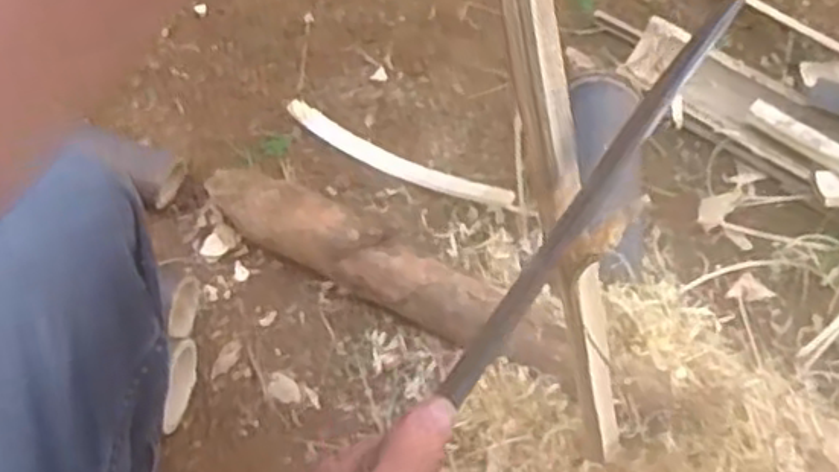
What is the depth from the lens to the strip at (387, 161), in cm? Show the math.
Opposite edges: (286, 110), (516, 209)
Real size parallel to the image plane ≈ 26.5 cm
Apparent size = √((516 - 286)² + (209 - 110)²) = 250 px
Focal length ≈ 920 px
Depth = focal length × real size / apparent size = 920 × 26.5 / 250 = 97.5 cm
